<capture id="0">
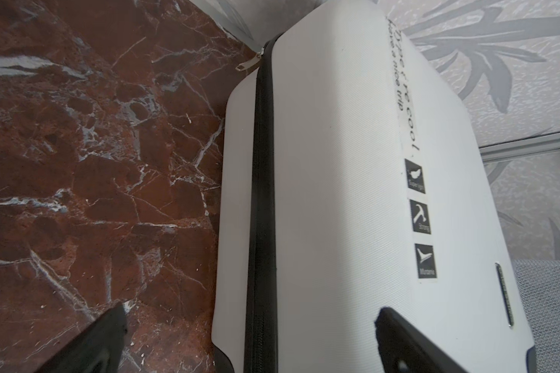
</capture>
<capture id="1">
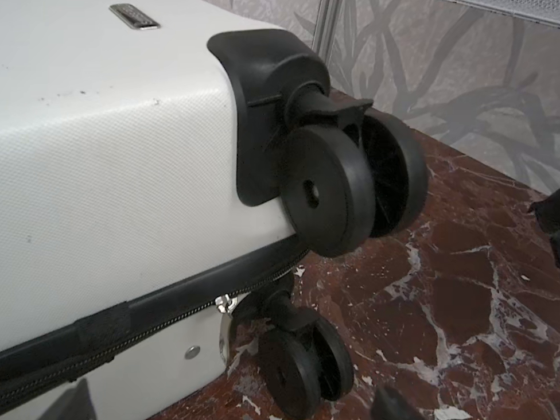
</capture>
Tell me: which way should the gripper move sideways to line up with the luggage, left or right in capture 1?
Left
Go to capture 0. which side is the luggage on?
Right
